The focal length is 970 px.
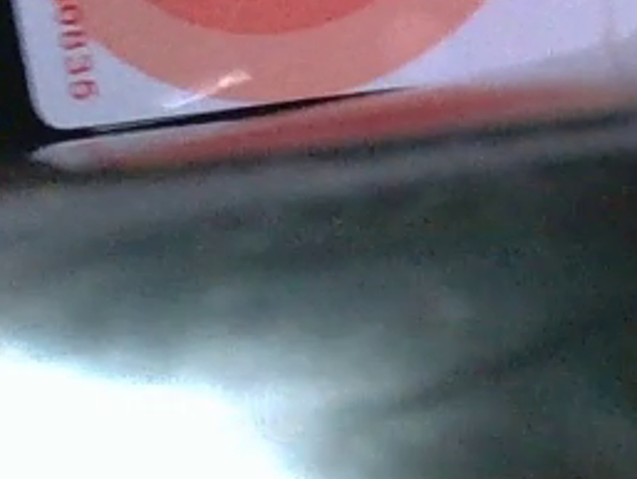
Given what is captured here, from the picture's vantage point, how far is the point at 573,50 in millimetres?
76

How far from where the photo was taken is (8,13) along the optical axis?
97 millimetres

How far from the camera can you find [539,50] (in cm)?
7.9

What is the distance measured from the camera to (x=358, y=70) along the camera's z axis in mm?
84

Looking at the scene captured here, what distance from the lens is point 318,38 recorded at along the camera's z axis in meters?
0.085

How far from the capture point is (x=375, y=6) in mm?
83

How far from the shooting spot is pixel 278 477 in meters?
0.023

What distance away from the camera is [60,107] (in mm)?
96
